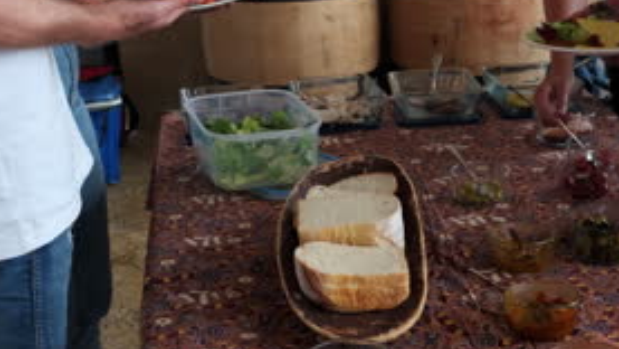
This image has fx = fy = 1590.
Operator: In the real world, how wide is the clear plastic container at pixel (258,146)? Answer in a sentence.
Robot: To fit around the clear plastic container at pixel (258,146), the fingers should spread 0.2 metres.
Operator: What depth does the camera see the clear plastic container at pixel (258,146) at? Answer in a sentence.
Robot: Measured from the camera, the clear plastic container at pixel (258,146) is 2.5 metres away.
